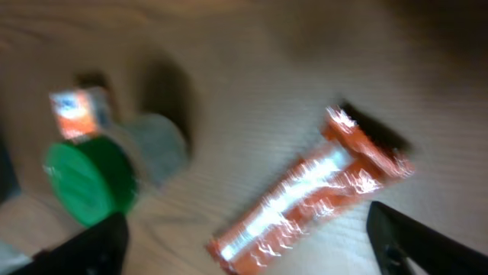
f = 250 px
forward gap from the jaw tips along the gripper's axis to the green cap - 6.0 cm
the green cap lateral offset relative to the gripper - Left 9.7 cm
